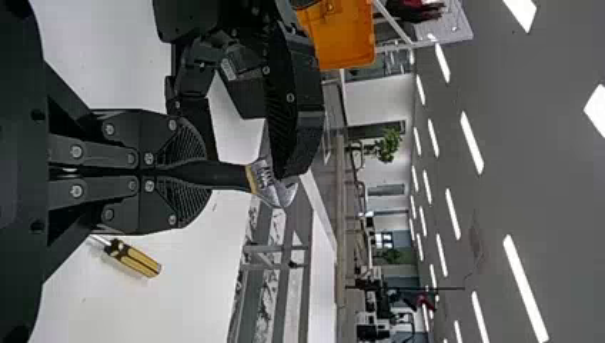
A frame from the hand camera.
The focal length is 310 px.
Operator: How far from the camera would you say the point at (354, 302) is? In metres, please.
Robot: Looks like 6.59 m.
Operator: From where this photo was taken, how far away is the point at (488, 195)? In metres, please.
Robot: Somewhere near 4.92 m.
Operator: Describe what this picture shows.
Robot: A sideways view of a large indoor room shows black robotic grippers around a dark-handled object with a grey end, above a white table where a yellow and black screwdriver lies.
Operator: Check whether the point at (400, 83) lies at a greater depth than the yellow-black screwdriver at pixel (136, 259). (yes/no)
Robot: Yes
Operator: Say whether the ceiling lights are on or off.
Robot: The ceiling lights are on.
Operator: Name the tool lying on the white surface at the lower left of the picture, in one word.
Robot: Screwdriver
